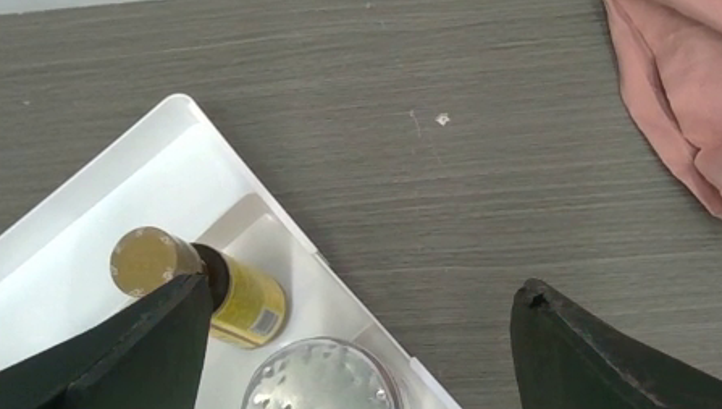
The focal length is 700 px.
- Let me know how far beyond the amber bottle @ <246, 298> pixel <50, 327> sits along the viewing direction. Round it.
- 9 cm
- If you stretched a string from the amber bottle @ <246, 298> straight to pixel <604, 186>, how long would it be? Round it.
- 22 cm
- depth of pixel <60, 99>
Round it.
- 48 cm
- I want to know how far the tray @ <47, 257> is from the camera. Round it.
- 44 cm
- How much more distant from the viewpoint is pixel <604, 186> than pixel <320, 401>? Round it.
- 16 cm
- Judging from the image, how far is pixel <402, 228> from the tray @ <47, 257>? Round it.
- 22 cm
